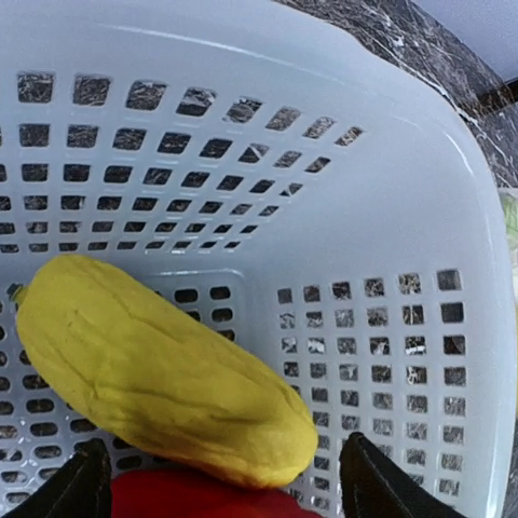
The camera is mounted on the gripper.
Can you tell if the basket at pixel 286,183 is to the right of your hand?
Yep
If the goal is to move the gripper away from the red pepper at pixel 182,493, is the correct sideways direction left or right?
right
Where is the red pepper at pixel 182,493 vertically in the frame compared to the basket at pixel 286,183, up or down?
down
